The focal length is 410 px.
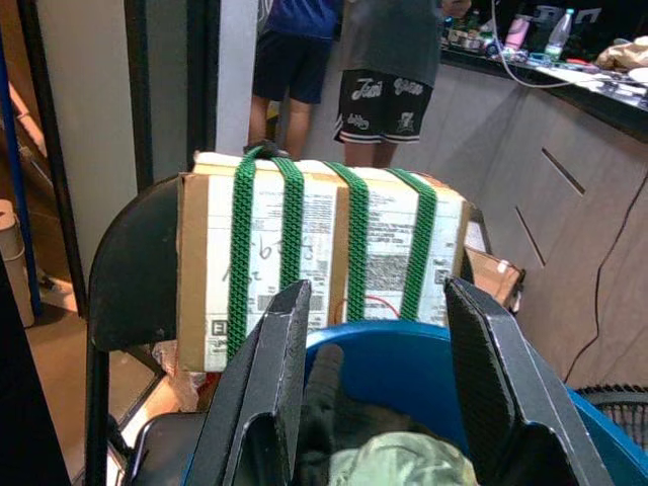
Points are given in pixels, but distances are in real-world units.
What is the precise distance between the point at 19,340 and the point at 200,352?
0.118m

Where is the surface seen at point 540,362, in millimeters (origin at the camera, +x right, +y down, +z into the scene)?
(38, 22, 74)

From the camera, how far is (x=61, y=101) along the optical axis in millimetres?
798

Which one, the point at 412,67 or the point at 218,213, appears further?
the point at 412,67

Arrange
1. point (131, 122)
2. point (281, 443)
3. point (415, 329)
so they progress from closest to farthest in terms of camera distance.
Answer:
point (281, 443)
point (415, 329)
point (131, 122)

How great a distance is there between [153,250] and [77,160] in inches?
23.49

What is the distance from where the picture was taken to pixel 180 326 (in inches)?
12.16

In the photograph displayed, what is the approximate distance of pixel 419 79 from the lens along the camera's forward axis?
1109mm

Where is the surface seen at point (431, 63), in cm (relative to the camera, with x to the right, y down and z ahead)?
(28.3, -48.5, 111.7)

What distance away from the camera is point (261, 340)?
0.081m

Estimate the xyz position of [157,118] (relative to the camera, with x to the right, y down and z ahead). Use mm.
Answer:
(-311, -224, 748)

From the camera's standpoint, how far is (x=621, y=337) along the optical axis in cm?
77.0

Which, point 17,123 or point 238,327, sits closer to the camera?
point 238,327

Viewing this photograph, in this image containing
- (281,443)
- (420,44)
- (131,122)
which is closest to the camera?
(281,443)

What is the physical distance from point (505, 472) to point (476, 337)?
0.079 feet

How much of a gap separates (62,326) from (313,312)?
0.959 m

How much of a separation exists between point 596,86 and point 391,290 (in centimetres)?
116.8

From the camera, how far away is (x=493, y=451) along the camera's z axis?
0.073 metres

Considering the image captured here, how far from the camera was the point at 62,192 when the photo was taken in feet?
2.917

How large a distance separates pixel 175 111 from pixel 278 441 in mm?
839

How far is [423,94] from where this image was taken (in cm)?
113.2

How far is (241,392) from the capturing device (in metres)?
0.071

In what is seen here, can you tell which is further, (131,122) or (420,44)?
(420,44)
